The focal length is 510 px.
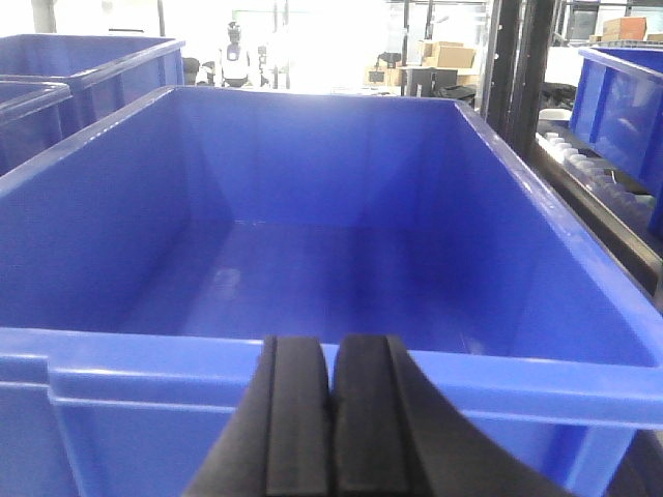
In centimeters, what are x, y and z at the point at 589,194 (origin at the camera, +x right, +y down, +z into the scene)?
(39.1, -5.8, 78.7)

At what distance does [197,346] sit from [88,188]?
0.263 m

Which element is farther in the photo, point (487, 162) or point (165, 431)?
point (487, 162)

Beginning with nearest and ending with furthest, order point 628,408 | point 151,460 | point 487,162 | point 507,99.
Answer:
point 628,408 < point 151,460 < point 487,162 < point 507,99

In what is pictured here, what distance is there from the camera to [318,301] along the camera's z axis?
1.648 ft

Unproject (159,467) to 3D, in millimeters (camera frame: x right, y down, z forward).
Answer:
(-68, 92, 203)

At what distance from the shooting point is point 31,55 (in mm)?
1033

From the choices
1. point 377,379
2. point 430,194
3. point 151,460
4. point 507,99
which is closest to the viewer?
point 377,379

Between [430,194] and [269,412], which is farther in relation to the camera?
[430,194]

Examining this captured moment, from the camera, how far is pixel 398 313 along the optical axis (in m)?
0.491

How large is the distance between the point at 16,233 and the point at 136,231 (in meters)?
0.176

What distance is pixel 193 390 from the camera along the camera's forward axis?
17.2 cm

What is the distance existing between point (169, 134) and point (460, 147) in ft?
1.040

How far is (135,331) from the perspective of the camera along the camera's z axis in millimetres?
446

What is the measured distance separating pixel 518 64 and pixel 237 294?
67.3 cm

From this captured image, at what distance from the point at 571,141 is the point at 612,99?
0.175 metres

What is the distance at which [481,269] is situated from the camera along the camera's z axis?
17.05 inches

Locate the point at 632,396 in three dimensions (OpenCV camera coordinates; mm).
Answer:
(100, 55, 173)

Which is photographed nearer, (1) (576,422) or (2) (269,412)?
(2) (269,412)

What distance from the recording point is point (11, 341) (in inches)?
7.31

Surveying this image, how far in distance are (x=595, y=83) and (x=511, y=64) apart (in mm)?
188

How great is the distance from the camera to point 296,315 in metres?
0.481

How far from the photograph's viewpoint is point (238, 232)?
629mm
